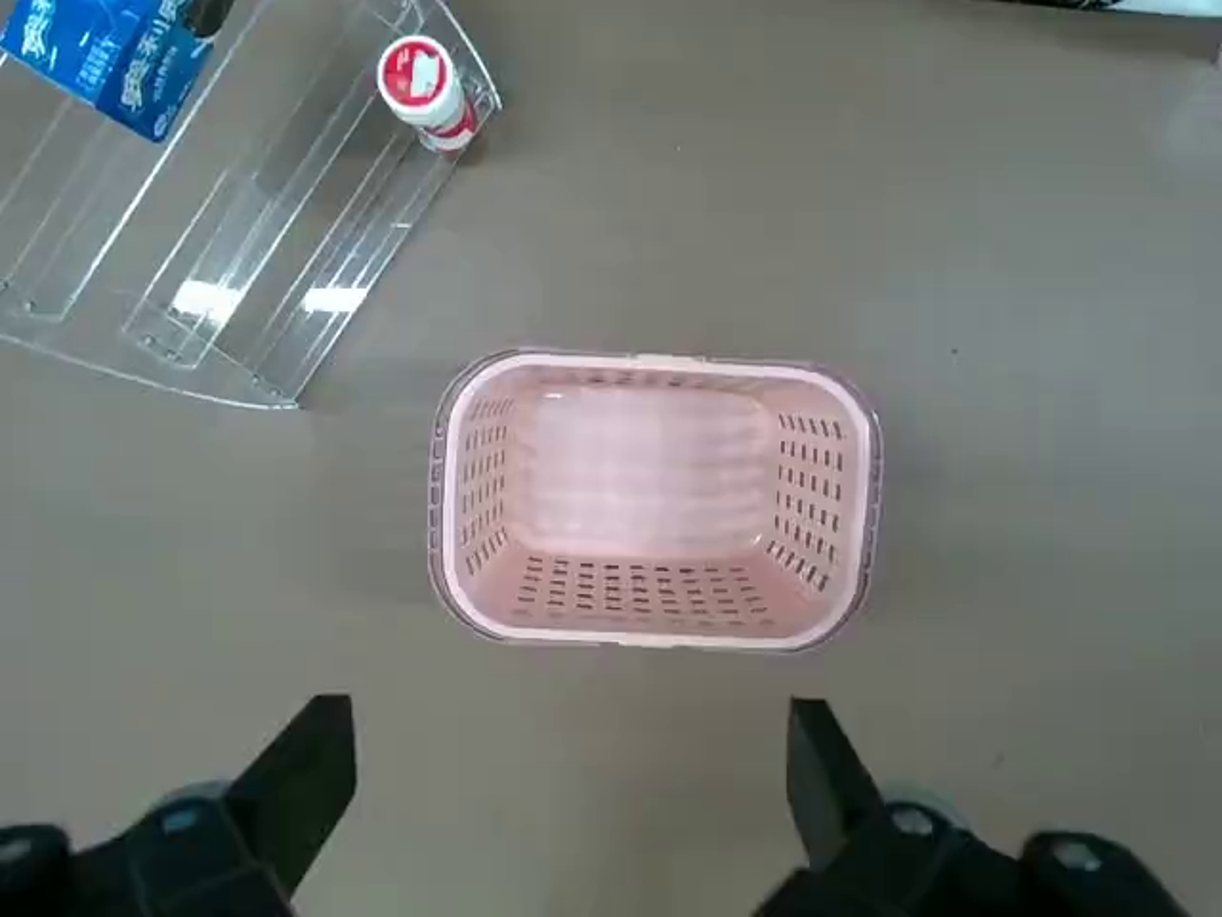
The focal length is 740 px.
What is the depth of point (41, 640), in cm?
66.9
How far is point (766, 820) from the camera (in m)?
0.711
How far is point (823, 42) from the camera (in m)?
0.628
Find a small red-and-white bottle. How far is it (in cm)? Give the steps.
Position in the image: (430, 94)
Edge pixels: (387, 48), (472, 133)
Size in pixels = sqrt((472 - 387)**2 + (133 - 48)**2) = 120 px
Actual size ~ 8.6 cm
Distance from the camera = focal length * actual size / size in pixels = 740 * 8.6 / 120 = 53.0 cm
